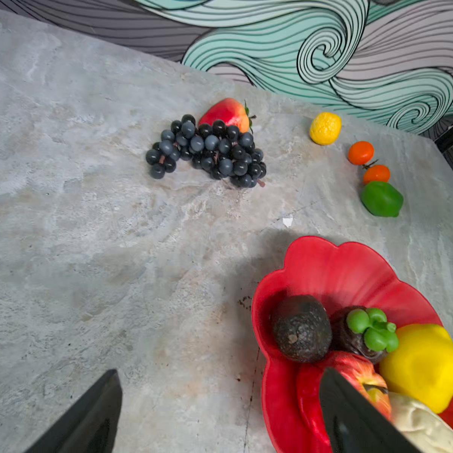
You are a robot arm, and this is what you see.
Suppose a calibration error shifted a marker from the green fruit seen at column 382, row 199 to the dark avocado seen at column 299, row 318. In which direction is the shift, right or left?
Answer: Left
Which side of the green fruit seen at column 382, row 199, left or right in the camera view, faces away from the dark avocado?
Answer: Right
